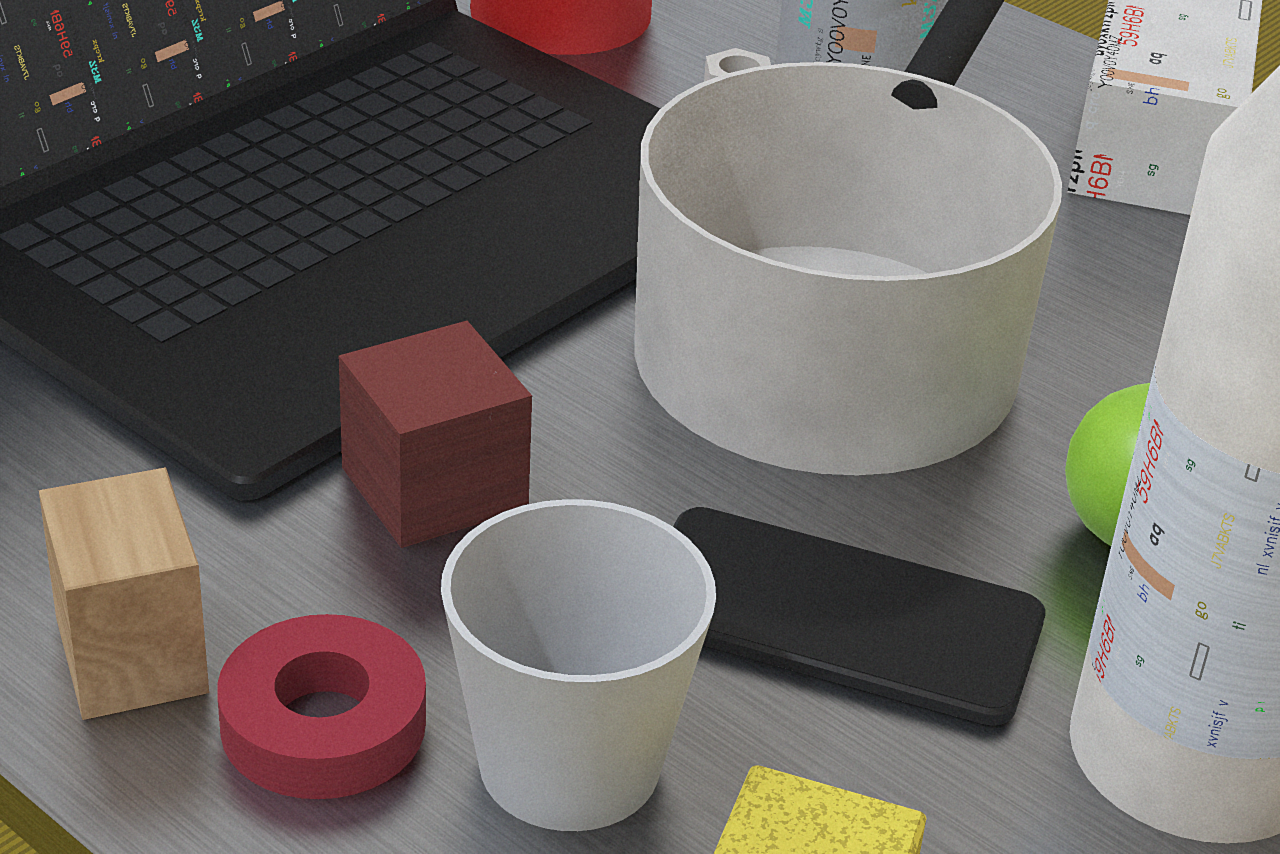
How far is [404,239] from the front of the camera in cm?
99.9

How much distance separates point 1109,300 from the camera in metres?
1.013

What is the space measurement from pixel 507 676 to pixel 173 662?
0.466ft

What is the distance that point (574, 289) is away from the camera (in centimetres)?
97.5

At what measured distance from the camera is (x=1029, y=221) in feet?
3.091

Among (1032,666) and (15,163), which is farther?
(15,163)

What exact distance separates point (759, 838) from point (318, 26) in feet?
1.827

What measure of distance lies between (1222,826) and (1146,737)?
42mm

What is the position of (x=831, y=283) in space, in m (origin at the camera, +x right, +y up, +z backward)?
(0.072, 0.054, -0.844)

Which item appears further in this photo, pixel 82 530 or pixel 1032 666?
pixel 1032 666

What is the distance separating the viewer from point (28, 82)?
100.1 centimetres

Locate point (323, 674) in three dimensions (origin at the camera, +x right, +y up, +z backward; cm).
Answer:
(-11.0, -8.6, -78.3)

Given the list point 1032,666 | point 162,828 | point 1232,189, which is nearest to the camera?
point 1232,189

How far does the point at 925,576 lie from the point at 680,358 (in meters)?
0.138

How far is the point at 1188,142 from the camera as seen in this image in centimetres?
105.3

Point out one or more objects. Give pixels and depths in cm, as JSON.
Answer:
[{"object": "cup", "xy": [575, 621], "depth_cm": 77.2}, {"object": "block", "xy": [125, 592], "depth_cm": 74.4}]

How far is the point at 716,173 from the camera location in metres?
0.986

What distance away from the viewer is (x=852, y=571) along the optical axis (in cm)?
84.2
